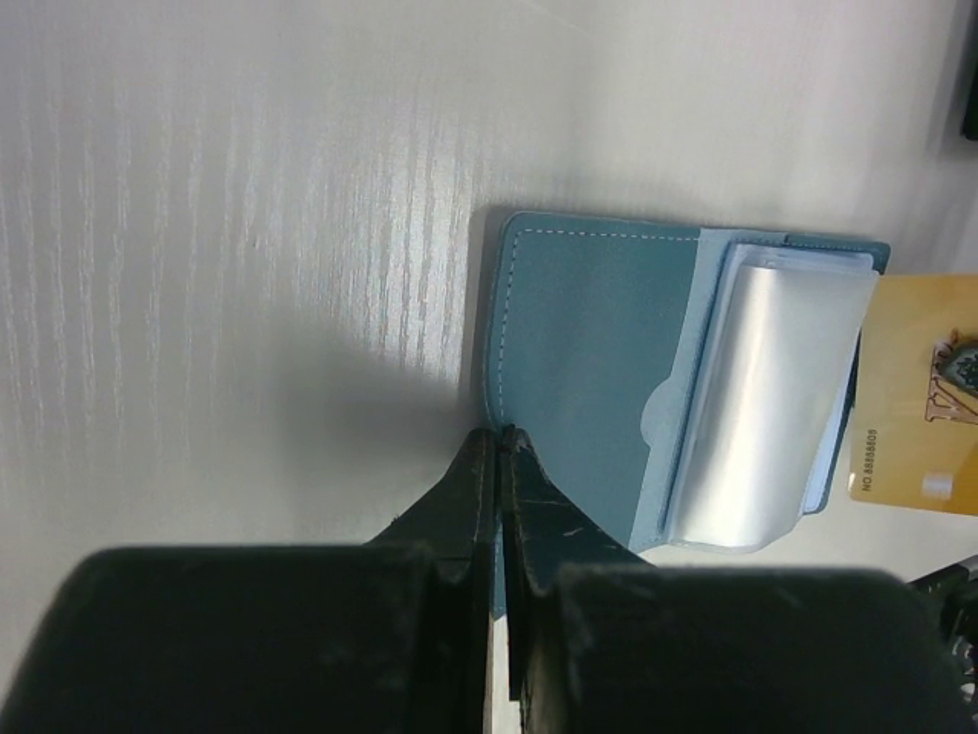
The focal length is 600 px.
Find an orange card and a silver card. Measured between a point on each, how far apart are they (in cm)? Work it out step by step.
Orange card: pixel (909, 390), depth ≈ 20.2 cm
Silver card: pixel (772, 405), depth ≈ 18.2 cm
Difference across the image ≈ 5.7 cm
Depth difference = 20.2 - 18.2 = 2.0 cm
Total distance = √(difference across the image² + depth difference²) = √(5.7² + 2.0²) = 6.0 cm
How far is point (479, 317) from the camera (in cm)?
13.9
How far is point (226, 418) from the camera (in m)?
0.12
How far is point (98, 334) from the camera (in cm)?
10.2
